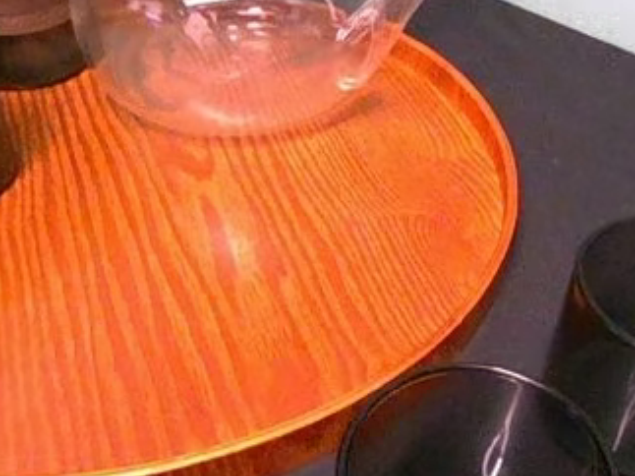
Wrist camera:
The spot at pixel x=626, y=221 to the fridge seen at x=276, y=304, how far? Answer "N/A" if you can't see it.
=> N/A
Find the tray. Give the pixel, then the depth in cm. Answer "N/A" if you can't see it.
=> x=197, y=297, 29.8 cm
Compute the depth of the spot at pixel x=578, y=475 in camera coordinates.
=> 19.0 cm.
